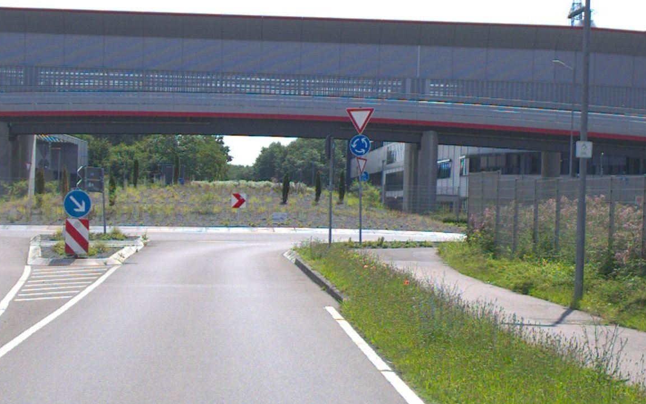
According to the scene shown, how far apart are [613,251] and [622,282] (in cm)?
361

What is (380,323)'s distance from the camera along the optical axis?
70.8 feet

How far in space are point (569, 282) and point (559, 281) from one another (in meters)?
0.17

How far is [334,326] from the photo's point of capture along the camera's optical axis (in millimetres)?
21713

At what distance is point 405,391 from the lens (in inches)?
580

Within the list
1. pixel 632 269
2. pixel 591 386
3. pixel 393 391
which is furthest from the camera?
pixel 632 269

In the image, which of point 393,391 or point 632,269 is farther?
point 632,269

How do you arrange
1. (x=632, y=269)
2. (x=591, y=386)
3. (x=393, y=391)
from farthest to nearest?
(x=632, y=269) > (x=393, y=391) > (x=591, y=386)

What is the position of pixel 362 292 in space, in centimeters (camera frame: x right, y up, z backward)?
(54, -121, -2581)

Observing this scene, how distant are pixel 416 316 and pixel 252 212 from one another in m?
47.6

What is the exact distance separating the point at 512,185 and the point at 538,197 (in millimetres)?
3767

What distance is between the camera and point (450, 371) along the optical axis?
50.7 ft

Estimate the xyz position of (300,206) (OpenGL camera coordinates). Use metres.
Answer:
(-0.86, -0.18, -71.84)

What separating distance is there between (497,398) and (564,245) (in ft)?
82.9

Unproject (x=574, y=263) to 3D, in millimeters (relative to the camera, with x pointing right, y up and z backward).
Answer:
(4356, -1057, -33271)

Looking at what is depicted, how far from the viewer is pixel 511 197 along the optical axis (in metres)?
45.8

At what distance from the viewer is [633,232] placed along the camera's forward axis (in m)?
32.2

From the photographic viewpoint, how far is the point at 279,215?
68.9 meters

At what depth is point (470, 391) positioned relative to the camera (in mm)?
13525

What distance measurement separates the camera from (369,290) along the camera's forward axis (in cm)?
2707

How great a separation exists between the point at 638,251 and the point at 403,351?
14.5m

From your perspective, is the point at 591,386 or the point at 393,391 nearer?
the point at 591,386
